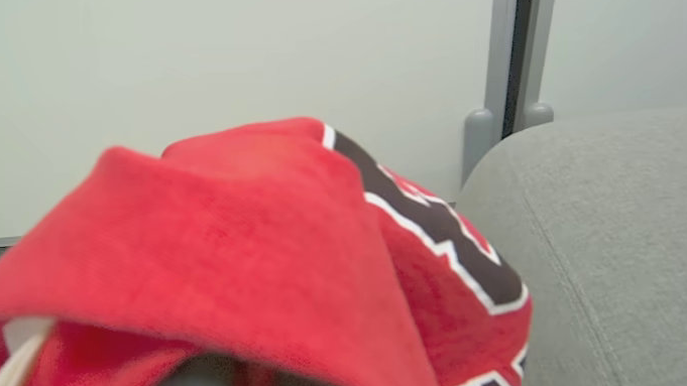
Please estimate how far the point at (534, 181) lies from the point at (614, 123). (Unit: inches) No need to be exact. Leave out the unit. 4
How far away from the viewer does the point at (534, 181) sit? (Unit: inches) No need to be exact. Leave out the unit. 16
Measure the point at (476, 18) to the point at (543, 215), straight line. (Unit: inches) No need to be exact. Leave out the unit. 15
